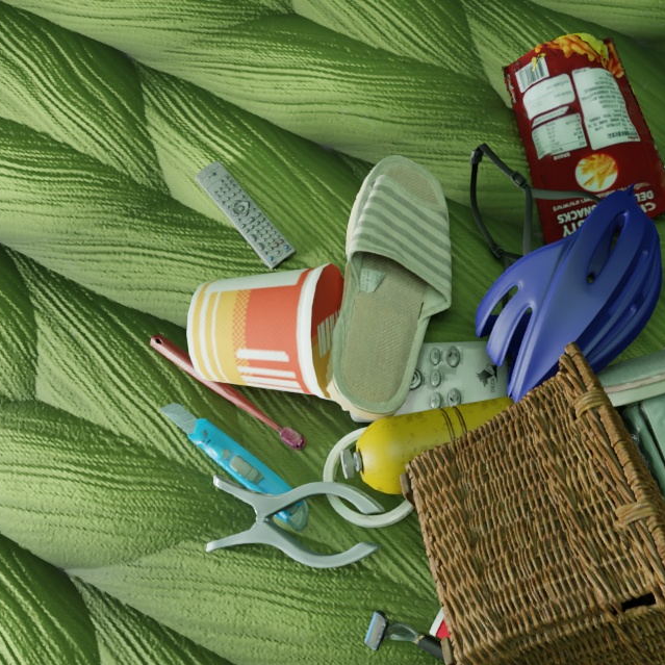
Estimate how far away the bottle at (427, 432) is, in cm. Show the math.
Opposite edges: (383, 493), (504, 396)
Actual size parallel to the image plane ~ 13.8 cm
Size in pixels = sqrt((504 - 383)**2 + (493 - 396)**2) = 155 px
Focal length ~ 950 px
Depth = focal length * actual size / size in pixels = 950 * 13.8 / 155 = 84.6 cm
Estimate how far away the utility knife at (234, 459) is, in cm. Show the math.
Opposite edges: (174, 403), (305, 526)
Actual size parallel to the image plane ~ 17.0 cm
Size in pixels = sqrt((305 - 174)**2 + (526 - 403)**2) = 180 px
Depth = focal length * actual size / size in pixels = 950 * 17.0 / 180 = 89.7 cm
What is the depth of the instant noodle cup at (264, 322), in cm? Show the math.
Opposite edges: (186, 330), (333, 330)
Actual size parallel to the image plane ~ 13.7 cm
Size in pixels = 333 - 186 = 147 px
Depth = focal length * actual size / size in pixels = 950 * 13.7 / 147 = 88.5 cm
